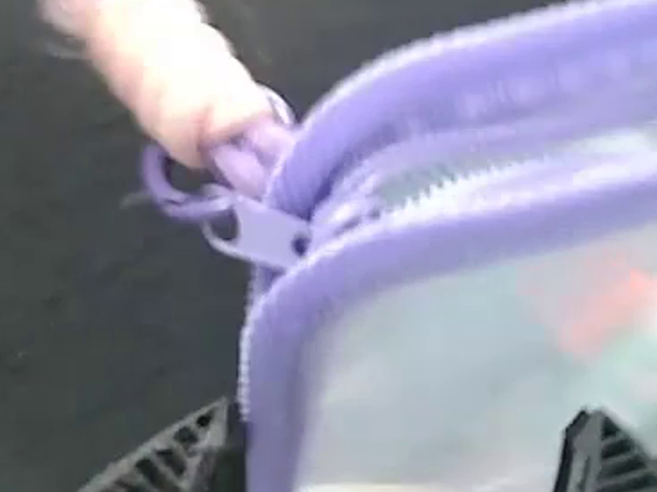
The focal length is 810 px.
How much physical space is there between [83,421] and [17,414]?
0.090 ft

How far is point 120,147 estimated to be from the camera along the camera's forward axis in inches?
16.81

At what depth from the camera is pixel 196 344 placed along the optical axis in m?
0.342

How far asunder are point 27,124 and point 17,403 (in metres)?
0.179

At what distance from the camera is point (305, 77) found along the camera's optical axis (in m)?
0.465

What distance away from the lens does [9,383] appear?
32.9 cm

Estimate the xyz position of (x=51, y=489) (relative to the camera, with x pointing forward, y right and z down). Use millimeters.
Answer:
(298, -105, 92)

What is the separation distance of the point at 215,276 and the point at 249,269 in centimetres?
1.6

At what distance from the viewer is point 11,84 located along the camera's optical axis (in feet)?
1.517

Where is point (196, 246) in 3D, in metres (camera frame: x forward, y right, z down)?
(0.380, -0.063, 0.000)

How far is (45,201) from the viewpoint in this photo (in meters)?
0.401

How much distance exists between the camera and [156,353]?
0.339 metres

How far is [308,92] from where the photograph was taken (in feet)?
1.498
